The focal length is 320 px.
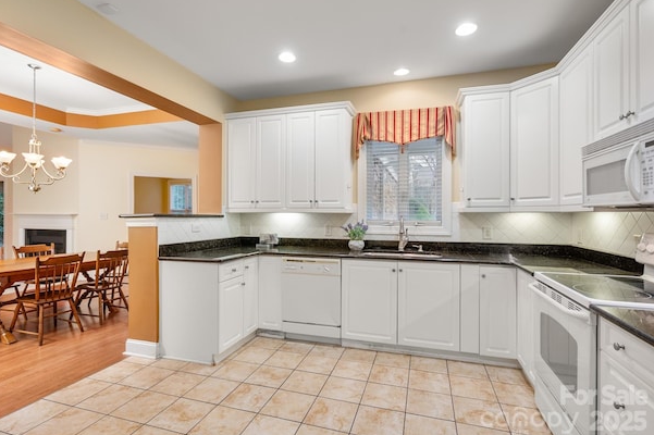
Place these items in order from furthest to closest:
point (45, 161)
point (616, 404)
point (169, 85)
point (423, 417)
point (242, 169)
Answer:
1. point (45, 161)
2. point (242, 169)
3. point (169, 85)
4. point (423, 417)
5. point (616, 404)

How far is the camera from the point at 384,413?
210 cm

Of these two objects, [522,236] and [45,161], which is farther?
[45,161]

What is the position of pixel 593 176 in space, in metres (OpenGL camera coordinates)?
(1.56, 0.24, -1.88)

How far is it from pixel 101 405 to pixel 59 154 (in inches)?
211

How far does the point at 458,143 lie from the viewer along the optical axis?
3360 mm

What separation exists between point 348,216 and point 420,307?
1309 millimetres

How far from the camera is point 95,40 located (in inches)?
91.1

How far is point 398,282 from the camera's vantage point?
293 centimetres

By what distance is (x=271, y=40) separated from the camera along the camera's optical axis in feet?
8.96

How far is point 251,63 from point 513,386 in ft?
11.8

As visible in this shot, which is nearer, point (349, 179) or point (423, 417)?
point (423, 417)

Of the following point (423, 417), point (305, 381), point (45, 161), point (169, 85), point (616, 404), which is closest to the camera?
point (616, 404)

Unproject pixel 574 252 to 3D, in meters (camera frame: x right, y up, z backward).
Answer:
(2.28, -0.33, -2.96)

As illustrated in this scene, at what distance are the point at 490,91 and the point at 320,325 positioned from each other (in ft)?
9.03

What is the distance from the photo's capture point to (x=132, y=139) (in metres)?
5.84

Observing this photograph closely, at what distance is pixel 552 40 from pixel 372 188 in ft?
6.74

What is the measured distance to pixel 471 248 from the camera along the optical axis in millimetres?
3312

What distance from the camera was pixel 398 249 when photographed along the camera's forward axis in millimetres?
3396

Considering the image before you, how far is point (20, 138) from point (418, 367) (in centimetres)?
749

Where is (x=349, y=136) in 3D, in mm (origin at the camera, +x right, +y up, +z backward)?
(253, 903, -3547)

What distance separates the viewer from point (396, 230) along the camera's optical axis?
3558mm

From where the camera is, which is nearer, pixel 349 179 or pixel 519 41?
pixel 519 41
